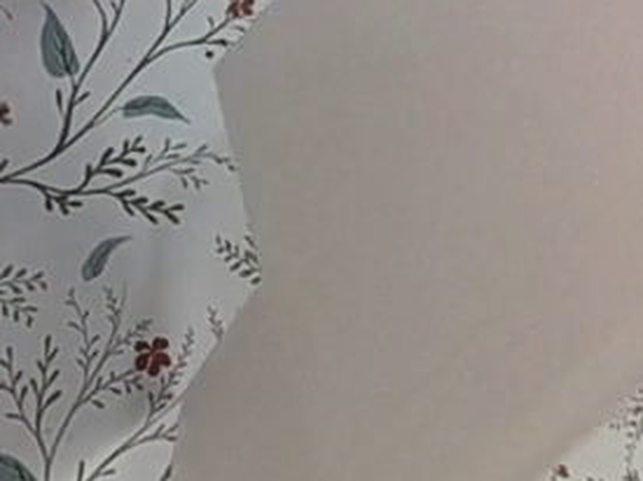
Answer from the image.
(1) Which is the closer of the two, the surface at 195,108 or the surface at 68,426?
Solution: the surface at 68,426
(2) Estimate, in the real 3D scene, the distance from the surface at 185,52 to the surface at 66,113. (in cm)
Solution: 6.1 centimetres
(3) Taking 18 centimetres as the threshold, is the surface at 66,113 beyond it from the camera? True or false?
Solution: true
